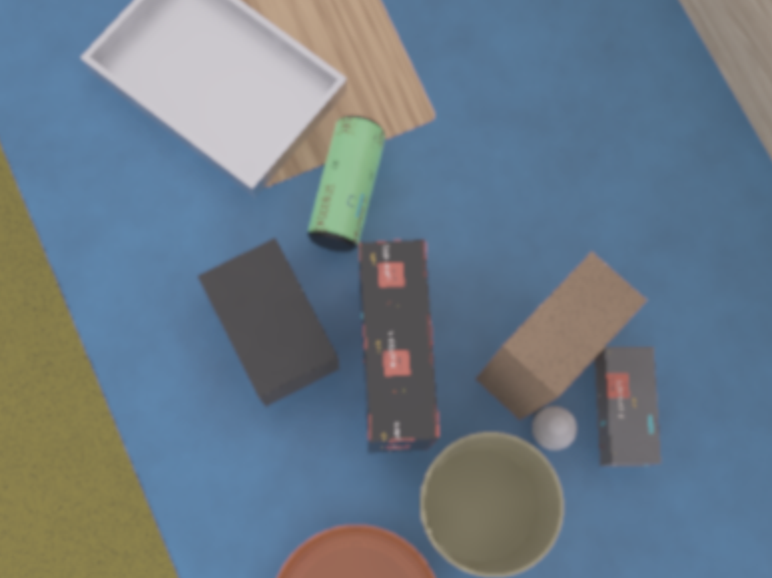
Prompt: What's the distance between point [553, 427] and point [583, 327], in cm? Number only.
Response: 15.2

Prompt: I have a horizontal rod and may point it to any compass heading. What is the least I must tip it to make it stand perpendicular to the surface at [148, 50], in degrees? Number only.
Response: 90

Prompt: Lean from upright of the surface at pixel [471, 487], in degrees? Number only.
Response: 90

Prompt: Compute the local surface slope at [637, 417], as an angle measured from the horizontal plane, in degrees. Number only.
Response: 0

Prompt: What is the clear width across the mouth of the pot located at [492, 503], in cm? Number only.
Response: 12.4

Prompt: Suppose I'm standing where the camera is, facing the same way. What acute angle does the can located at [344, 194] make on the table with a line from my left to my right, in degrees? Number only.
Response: 77

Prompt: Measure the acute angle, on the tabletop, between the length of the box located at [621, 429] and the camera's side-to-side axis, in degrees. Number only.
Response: 90

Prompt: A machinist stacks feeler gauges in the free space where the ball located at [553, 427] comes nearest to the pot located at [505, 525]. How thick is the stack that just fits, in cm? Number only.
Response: 2.4

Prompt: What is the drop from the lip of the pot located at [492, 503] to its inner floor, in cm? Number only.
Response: 8.0

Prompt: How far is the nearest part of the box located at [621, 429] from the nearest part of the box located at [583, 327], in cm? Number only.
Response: 1.0

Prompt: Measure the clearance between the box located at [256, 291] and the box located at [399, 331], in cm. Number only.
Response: 2.5

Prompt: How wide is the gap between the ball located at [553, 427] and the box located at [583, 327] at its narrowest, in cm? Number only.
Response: 0.7

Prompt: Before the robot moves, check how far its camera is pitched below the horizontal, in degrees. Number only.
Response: 75

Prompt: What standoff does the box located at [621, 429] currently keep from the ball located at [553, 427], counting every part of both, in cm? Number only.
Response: 2.8

